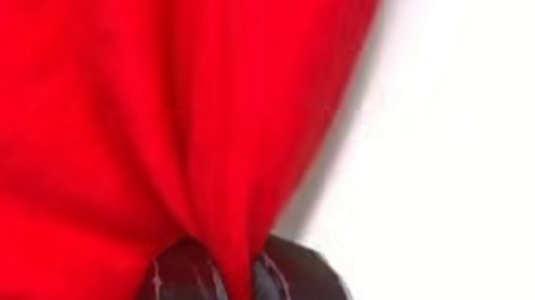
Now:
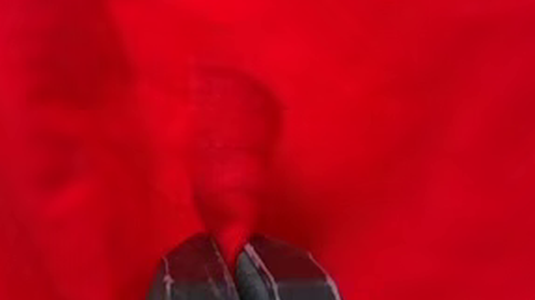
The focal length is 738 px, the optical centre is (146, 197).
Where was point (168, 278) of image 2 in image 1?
on the gripper
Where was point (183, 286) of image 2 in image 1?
on the gripper
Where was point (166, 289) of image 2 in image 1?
on the gripper
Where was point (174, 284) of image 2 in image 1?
on the gripper
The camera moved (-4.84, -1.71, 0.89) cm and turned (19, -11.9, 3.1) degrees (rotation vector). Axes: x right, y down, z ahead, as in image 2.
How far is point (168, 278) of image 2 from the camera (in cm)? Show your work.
In image 1: it moves with the camera, so can't triangulate
Depth by eye ≈ 7.7 cm
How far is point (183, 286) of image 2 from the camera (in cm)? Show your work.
In image 1: it moves with the camera, so can't triangulate
Depth by eye ≈ 7.5 cm
